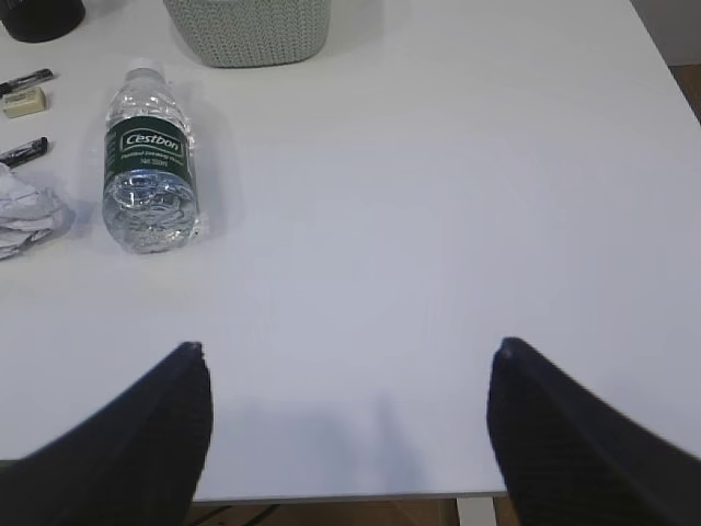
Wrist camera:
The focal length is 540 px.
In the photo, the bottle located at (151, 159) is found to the left of the gripper.
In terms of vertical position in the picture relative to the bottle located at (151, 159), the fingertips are further down.
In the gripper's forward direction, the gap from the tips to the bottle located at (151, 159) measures 263 mm.
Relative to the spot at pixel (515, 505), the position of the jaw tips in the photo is higher.
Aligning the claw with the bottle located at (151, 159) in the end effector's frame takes 129 mm left and 28 mm down.
